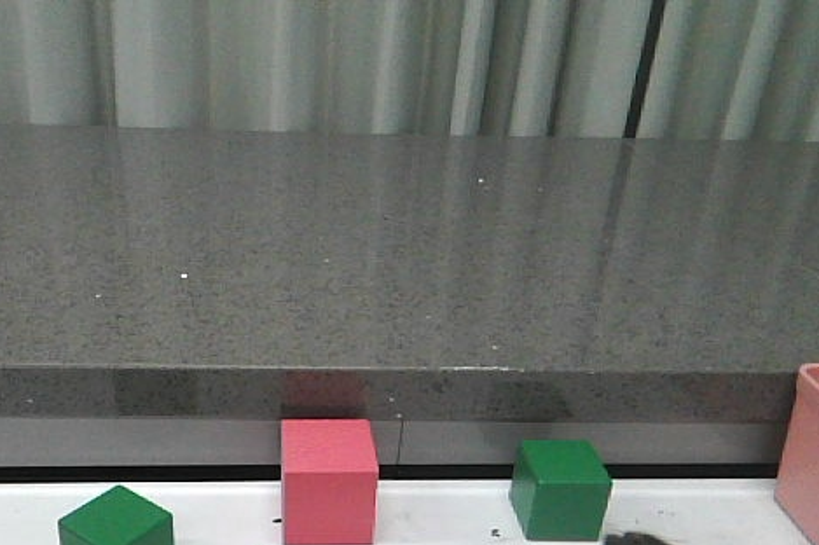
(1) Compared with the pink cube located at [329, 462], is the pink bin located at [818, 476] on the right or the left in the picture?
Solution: right
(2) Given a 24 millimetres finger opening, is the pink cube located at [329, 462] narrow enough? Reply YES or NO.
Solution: NO
